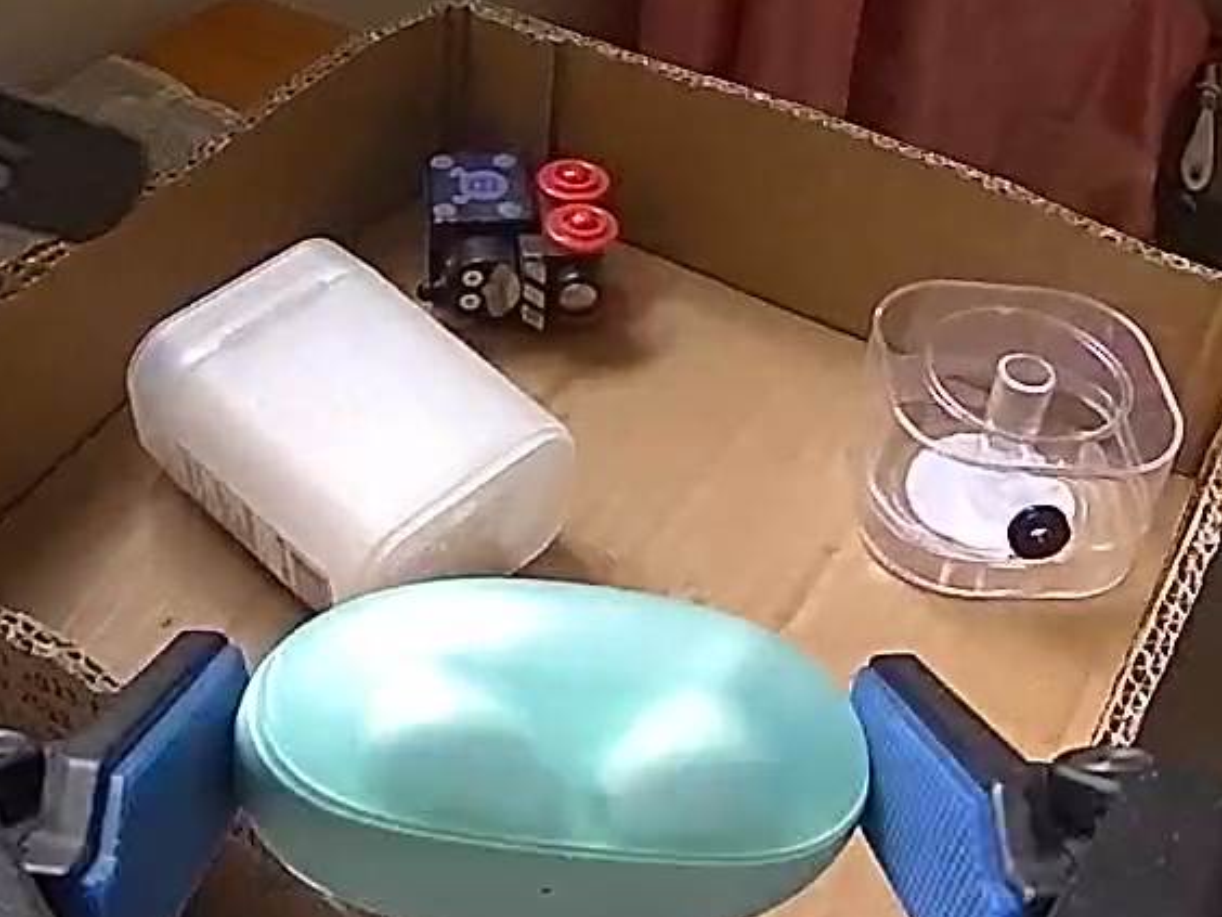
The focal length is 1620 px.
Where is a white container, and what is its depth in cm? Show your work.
Location: (310, 406)
Edges: (251, 554), (440, 328)
Apparent size = sqrt((440 - 251)**2 + (554 - 328)**2) = 295 px
True size ~ 6.4 cm
Distance = focal length * true size / apparent size = 1620 * 6.4 / 295 = 35.1 cm
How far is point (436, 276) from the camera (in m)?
0.431
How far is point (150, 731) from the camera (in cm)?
11.0
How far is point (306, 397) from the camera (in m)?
0.342
